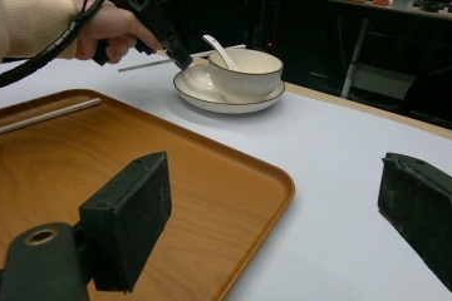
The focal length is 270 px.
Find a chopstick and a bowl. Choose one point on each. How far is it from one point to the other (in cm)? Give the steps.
Chopstick: at (94, 102), depth ≈ 39.8 cm
Bowl: at (245, 84), depth ≈ 38.0 cm
Gap in the image plane ≈ 22.2 cm
Depth gap = 39.8 − 38.0 = 1.8 cm
Straight-line distance = √(gap in the image plane² + depth gap²) = √(22.2² + 1.8²) = 22.3 cm
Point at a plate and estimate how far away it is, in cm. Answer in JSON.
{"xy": [192, 80], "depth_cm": 47.9}
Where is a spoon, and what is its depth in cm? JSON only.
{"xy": [206, 36], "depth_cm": 44.4}
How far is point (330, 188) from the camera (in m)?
0.295
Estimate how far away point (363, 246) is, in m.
0.234
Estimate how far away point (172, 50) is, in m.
0.394
